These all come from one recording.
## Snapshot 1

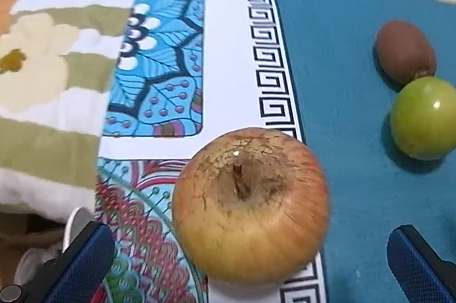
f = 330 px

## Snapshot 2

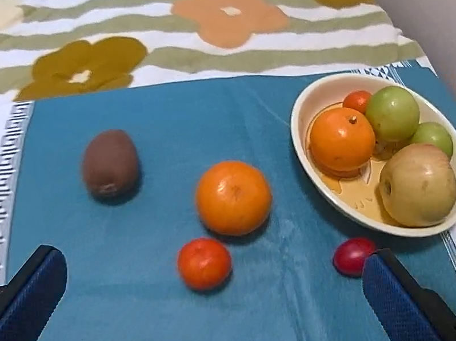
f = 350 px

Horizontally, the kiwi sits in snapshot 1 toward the right.
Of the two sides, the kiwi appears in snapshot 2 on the left.
